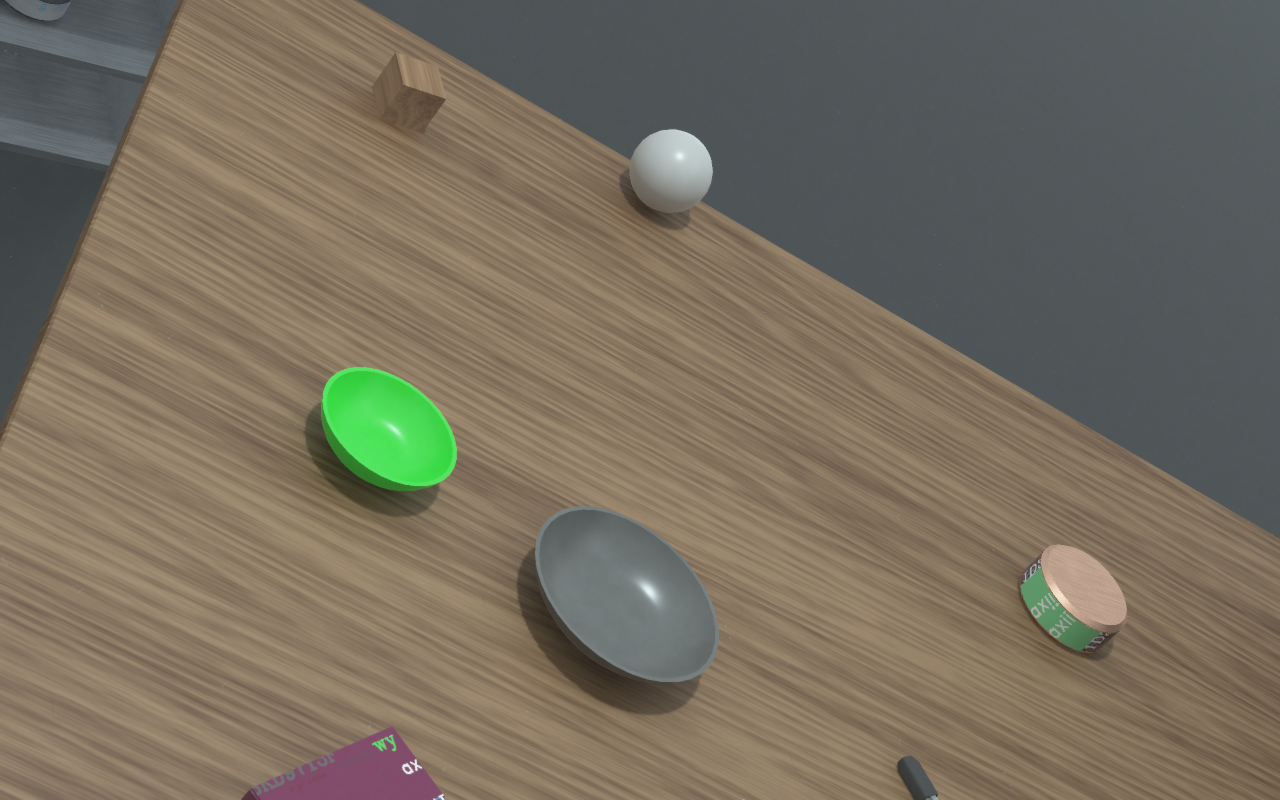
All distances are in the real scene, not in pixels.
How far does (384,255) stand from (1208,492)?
2.474 meters

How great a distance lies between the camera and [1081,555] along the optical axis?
2.079 meters

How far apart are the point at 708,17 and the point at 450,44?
2.069ft

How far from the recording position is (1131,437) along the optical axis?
4.079m

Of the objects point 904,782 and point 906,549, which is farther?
point 906,549

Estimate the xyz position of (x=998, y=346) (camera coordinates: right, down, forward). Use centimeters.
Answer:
(54.7, -8.2, 403.2)

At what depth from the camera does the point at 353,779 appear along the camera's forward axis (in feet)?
4.907

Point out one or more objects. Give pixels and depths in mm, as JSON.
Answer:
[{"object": "bowl", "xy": [625, 596], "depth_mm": 1774}, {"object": "cube", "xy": [408, 92], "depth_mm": 1979}]

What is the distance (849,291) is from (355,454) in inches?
24.99

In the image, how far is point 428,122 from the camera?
200.7cm

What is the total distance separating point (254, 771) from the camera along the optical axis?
1489 millimetres

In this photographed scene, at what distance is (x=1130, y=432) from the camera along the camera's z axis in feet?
13.412

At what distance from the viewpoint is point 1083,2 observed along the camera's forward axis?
513.6 cm

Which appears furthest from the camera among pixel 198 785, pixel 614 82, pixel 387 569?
pixel 614 82

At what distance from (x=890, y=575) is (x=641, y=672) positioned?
31.8 centimetres

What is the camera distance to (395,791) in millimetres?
1508

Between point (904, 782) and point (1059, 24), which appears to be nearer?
point (904, 782)

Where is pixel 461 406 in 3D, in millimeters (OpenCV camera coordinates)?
(-123, 4, 1817)
